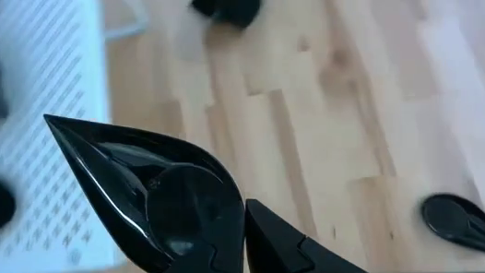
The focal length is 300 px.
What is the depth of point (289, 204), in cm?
34.6
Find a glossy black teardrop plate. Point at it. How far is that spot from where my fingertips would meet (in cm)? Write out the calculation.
Where the fingertips would meet: pixel (251, 215), depth ~ 10.9 cm
Glossy black teardrop plate: pixel (454, 217), depth ~ 30.6 cm
Forward = object depth - fingertip depth = 30.6 - 10.9 = 19.7 cm
Right of the fingertips ~ 22.9 cm
Down from the fingertips ~ 3.7 cm
Straight-line distance = sqrt(forward**2 + right**2 + down**2) = sqrt(19.7**2 + 22.9**2 + 3.7**2) = 30.4 cm
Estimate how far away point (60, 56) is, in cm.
25.0
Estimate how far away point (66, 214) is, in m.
0.220
